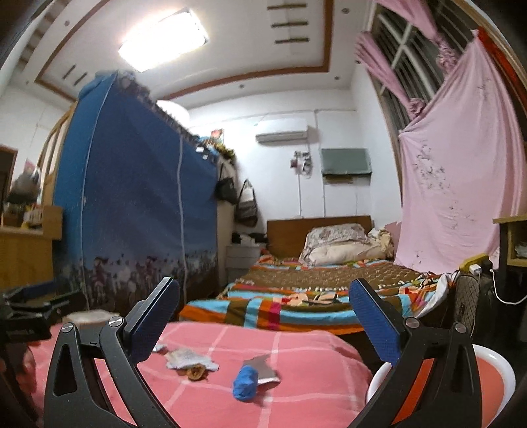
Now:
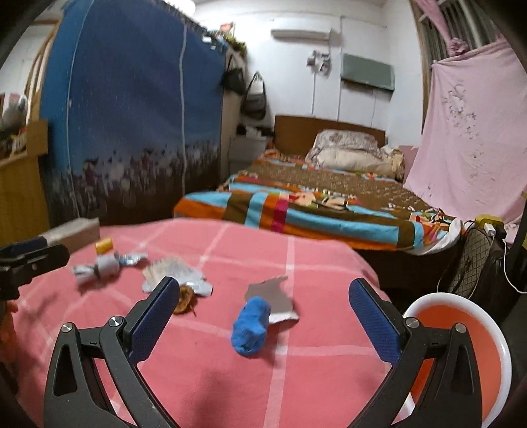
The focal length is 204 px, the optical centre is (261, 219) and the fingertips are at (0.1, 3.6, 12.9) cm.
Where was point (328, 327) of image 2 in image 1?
[302, 384]
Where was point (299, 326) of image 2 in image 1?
[280, 385]
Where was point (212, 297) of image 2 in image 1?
[219, 371]
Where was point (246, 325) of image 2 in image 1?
[241, 381]
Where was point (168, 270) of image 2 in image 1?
[185, 355]
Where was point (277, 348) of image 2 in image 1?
[265, 398]
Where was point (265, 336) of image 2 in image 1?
[256, 390]
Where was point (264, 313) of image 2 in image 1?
[253, 374]
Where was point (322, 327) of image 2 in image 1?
[297, 384]
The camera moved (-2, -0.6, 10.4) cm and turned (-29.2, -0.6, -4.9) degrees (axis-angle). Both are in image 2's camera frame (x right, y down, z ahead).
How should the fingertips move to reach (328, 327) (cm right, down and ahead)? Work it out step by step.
In image 1: (302, 384)
Lens distortion: too large to triangulate
Estimated depth ≈ 15.4 cm
Right of the camera ≈ 6.0 cm
Down from the camera ≈ 9.5 cm
Offset = (right, down, depth) − fingertips = (6.0, 9.5, 15.4) − (0.1, 3.6, 12.9) = (5.9, 5.9, 2.5) cm
Would the fingertips close on that exact spot? no
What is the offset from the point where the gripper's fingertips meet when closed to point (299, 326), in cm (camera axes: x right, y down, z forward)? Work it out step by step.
In image 1: (280, 385)
Lens distortion: too large to triangulate
Estimated depth ≈ 15.9 cm
Right of the camera ≈ 3.3 cm
Down from the camera ≈ 9.3 cm
Offset = (right, down, depth) − fingertips = (3.3, 9.3, 15.9) − (0.1, 3.6, 12.9) = (3.2, 5.7, 3.0) cm
Would the fingertips close on that exact spot? no
